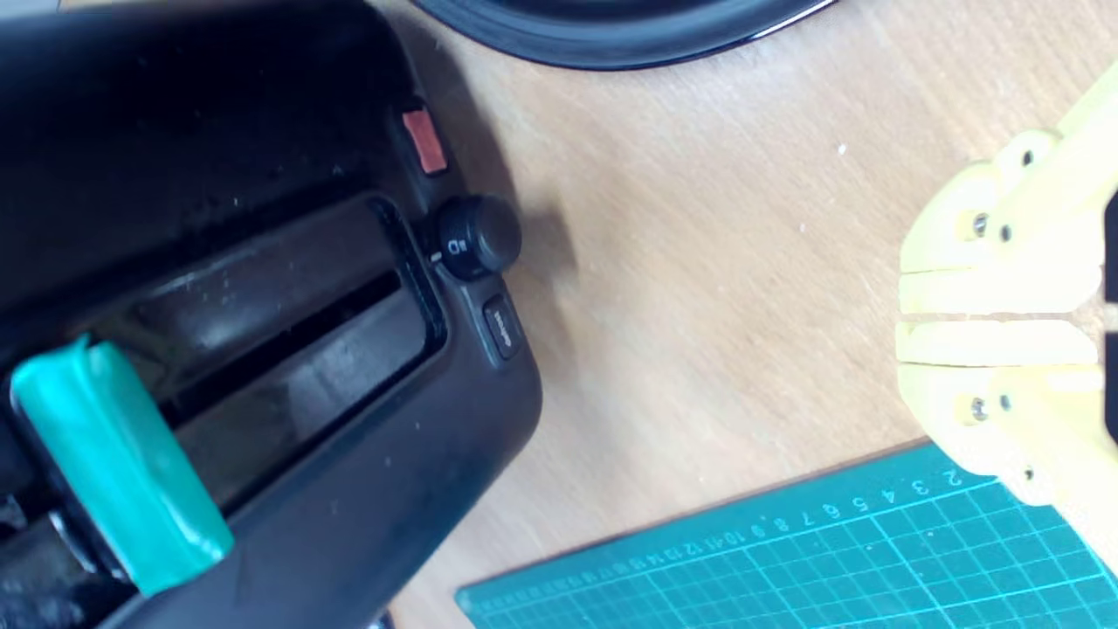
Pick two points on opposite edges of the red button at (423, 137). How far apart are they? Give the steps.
Actual size ≈ 2.7 cm
Edges: (413, 111), (436, 172)
Size in the image = √((436 - 413)² + (172 - 111)²) = 65 px
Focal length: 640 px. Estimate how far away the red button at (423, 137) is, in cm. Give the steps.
Depth = focal length · actual size / size in the image = 640 · 2.7 / 65 = 26.6 cm
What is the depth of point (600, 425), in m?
0.357
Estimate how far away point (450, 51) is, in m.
0.305
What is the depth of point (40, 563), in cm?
14.4
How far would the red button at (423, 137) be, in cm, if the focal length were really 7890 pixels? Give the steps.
Depth = focal length · actual size / size in the image = 7890 · 2.7 / 65 = 327.7 cm
